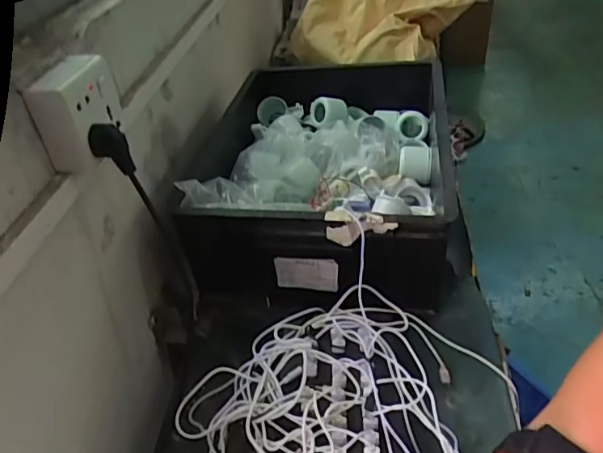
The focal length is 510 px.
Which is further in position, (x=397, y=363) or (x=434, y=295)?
(x=434, y=295)

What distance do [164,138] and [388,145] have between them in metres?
0.349

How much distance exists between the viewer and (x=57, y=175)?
509 millimetres

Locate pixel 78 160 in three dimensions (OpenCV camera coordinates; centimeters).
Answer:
(-21.8, -6.4, 50.4)

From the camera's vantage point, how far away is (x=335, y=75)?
3.230 ft

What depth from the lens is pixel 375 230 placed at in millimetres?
588

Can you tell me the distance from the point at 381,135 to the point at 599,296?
1171 mm

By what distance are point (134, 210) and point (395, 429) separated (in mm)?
405

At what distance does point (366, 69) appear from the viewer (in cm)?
94.6

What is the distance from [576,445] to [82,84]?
484 mm

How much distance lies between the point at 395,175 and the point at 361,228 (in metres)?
0.216

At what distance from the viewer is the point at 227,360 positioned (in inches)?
27.82

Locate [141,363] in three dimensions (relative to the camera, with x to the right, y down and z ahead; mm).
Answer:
(-210, 180, 678)

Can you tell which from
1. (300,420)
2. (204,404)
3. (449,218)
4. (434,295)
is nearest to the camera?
(300,420)

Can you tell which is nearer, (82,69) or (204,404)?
(82,69)

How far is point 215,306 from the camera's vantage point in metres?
0.721

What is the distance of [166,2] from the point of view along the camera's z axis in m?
0.813

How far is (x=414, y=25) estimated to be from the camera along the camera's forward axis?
112.7 cm

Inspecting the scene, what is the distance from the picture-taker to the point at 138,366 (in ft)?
2.195

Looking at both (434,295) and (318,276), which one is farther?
(434,295)

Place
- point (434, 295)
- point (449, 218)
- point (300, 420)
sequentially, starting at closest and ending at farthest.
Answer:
point (300, 420) → point (449, 218) → point (434, 295)

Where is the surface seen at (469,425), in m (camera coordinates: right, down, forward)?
(0.188, 0.222, 0.577)

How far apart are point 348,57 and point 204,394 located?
0.910 metres
